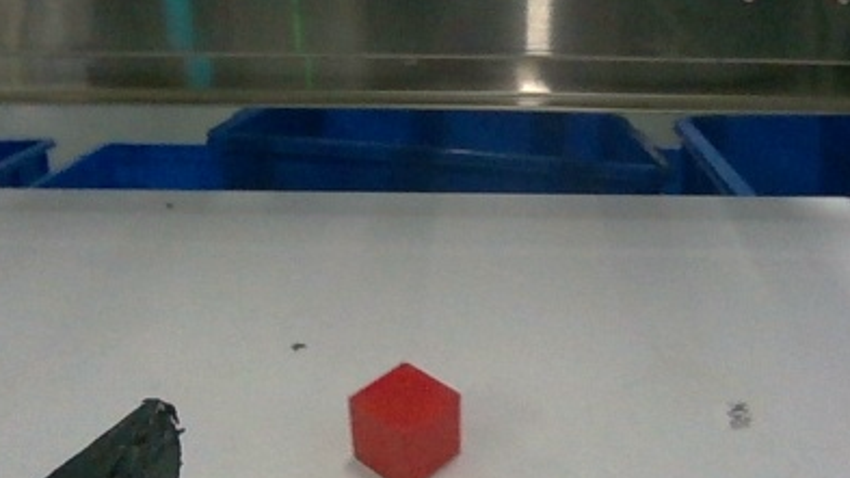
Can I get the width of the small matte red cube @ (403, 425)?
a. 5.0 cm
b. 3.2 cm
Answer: a
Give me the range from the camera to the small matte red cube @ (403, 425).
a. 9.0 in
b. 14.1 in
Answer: b
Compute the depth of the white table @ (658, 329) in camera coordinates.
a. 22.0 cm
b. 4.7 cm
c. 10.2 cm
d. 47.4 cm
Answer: d
